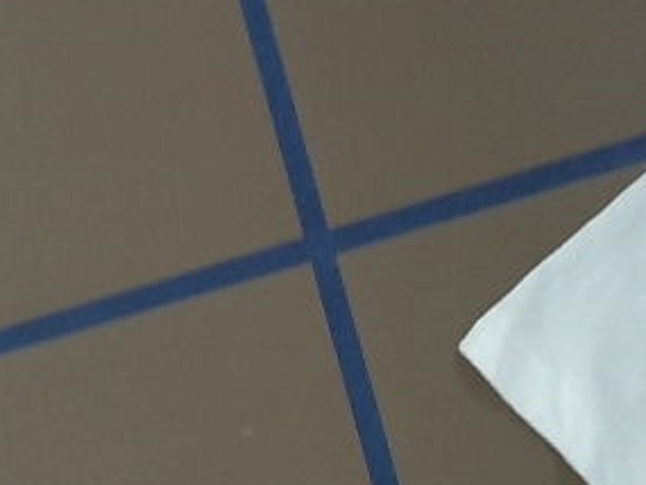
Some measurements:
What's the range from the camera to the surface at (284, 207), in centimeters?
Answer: 41.1 centimeters
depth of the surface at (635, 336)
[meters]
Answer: 0.388 meters
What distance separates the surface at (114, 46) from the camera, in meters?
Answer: 0.427 meters
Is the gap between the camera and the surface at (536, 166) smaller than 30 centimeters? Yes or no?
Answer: No
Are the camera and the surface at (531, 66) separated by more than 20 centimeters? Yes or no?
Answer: Yes
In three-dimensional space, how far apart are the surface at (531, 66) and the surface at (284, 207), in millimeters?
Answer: 109 millimeters
